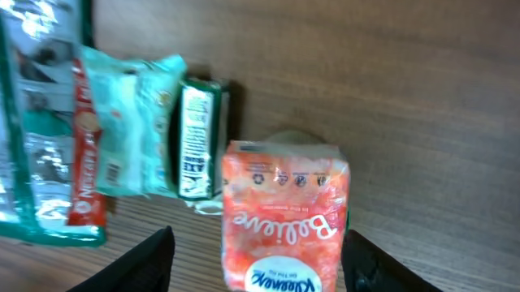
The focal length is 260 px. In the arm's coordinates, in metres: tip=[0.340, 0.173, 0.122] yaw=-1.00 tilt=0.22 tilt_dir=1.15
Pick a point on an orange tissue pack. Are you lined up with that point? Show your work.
Orange tissue pack: at (283, 206)
Going straight down, the gripper lands at: (263, 214)
Gap right in the picture ≈ 0.009 m
Gap up in the picture ≈ 0.004 m
Picture right, in the arm's axes = (cos(yaw), sin(yaw)) = (cos(-1.00), sin(-1.00)) = (0.540, -0.841)
Picture up, in the arm's axes = (-sin(yaw), cos(yaw)) = (0.841, 0.540)
Move = gap right × picture right + gap up × picture up = 0.009 × (0.540, -0.841) + 0.004 × (0.841, 0.540) = (0.008, -0.005) m
Goal = tip + move = (0.340, 0.173) + (0.008, -0.005) = (0.348, 0.168) m
Distance to move = √(0.008² + (-0.005)²) = 0.009 m
Lined up (within 0.02 m)? 0.009 < 0.02, so yes
